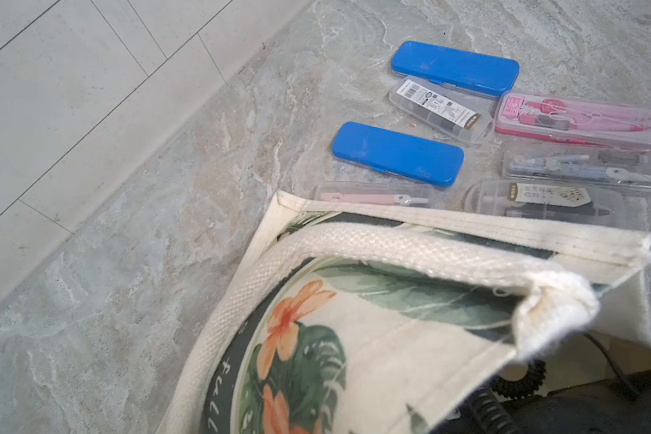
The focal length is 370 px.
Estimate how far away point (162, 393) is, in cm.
39.2
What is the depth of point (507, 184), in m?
0.397
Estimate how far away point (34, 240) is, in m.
0.518
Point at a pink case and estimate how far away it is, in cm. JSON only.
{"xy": [534, 116], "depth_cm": 41.6}
